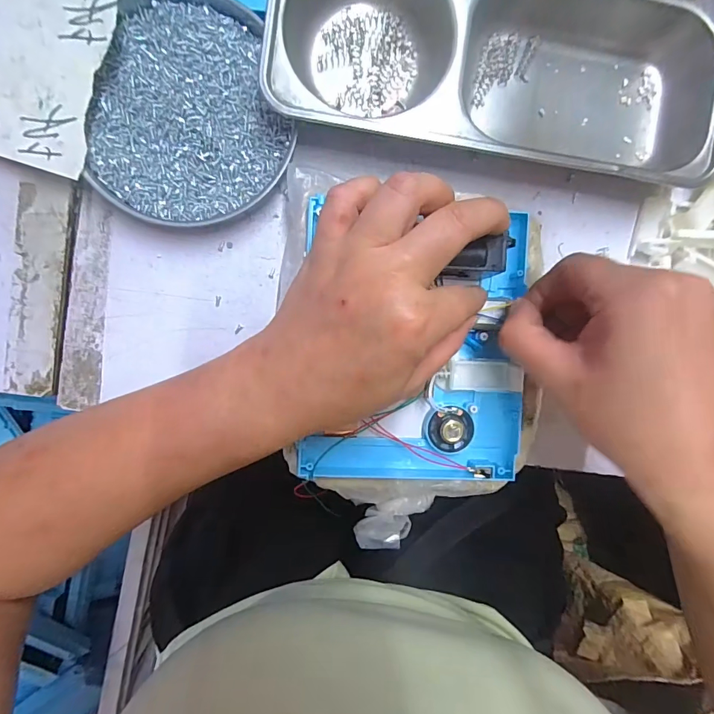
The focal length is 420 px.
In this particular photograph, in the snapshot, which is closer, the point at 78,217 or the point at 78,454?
the point at 78,454

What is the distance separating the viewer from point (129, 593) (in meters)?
0.54

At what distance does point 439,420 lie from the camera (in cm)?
25.9

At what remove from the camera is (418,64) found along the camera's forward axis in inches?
10.69

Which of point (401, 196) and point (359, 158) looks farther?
point (359, 158)

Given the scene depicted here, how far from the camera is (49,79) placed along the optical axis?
0.24 m

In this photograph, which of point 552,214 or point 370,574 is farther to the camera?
point 370,574

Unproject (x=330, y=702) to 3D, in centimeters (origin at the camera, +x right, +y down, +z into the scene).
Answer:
(-1.2, 15.4, 18.7)

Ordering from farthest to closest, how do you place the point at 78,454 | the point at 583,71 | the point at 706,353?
1. the point at 583,71
2. the point at 78,454
3. the point at 706,353

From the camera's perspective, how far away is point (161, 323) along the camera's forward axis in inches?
11.02

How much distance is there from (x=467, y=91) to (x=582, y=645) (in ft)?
2.07

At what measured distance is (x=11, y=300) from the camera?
26.5 cm

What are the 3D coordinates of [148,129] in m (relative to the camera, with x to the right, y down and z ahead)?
(-0.129, -0.140, 0.260)

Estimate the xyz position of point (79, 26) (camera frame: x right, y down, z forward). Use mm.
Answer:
(-157, -187, 238)

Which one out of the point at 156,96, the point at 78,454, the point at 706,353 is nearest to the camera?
the point at 706,353

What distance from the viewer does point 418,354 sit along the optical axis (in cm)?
18.5

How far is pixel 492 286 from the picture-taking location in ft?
0.85

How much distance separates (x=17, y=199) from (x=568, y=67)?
1.207ft

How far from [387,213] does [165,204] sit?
16.0 centimetres

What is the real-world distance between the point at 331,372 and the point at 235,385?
48 millimetres

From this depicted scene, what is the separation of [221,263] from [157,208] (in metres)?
0.05

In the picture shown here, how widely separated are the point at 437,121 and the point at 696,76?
17.2 cm

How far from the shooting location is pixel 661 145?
28.2cm
